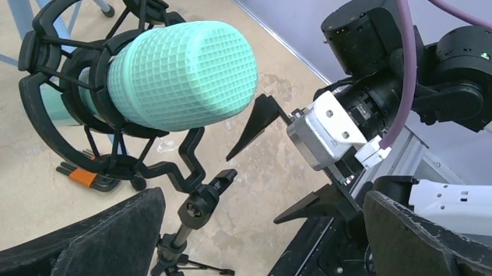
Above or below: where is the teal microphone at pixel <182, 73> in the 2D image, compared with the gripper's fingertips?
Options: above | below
above
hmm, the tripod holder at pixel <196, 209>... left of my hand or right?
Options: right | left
left
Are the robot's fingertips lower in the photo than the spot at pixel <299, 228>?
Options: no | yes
no
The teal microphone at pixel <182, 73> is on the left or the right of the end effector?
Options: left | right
left
